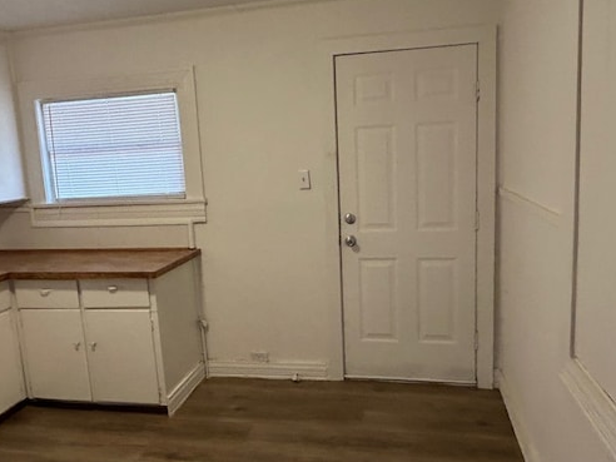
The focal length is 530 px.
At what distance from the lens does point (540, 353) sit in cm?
222

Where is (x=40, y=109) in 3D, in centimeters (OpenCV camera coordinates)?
(-182, -83, 352)

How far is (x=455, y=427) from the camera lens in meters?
2.79

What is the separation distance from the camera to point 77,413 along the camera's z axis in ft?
10.1

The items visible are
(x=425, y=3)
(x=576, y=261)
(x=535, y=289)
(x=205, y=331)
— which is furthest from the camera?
(x=205, y=331)

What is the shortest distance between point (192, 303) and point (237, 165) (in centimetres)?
93

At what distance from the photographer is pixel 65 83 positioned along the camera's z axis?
3413 millimetres

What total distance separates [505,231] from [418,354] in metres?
0.94

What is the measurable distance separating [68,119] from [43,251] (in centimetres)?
93

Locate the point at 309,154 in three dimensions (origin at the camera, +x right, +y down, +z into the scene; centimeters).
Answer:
(1, -47, 322)

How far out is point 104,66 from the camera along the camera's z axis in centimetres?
336

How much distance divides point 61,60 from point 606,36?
3.17 meters

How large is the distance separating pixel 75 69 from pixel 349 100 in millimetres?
1814

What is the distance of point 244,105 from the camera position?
3248 mm

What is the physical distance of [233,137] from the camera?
329 centimetres

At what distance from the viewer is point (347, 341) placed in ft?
11.1

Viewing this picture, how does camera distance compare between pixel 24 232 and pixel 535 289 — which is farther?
pixel 24 232

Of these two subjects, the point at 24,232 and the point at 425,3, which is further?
the point at 24,232

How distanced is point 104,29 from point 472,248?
8.75 ft

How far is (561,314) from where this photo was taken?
188 cm

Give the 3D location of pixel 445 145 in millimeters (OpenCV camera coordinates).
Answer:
(787, -490, 3070)

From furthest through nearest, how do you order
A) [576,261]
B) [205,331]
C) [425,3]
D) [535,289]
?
[205,331], [425,3], [535,289], [576,261]

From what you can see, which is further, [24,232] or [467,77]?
[24,232]
